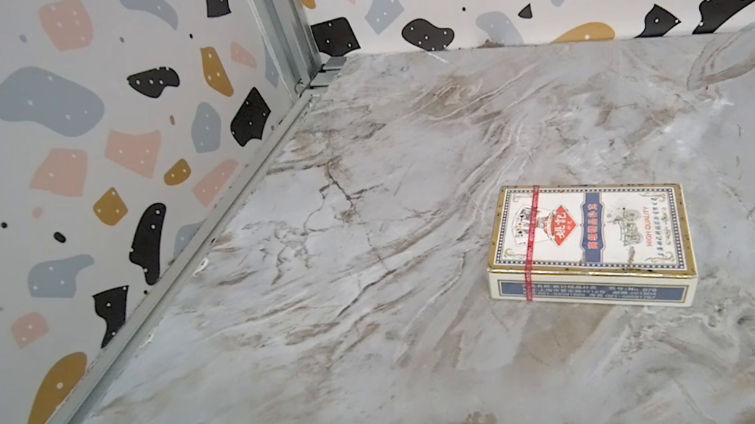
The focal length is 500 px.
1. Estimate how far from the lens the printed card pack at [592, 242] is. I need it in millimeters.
About 224mm
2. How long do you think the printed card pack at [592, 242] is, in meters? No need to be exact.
About 0.09m
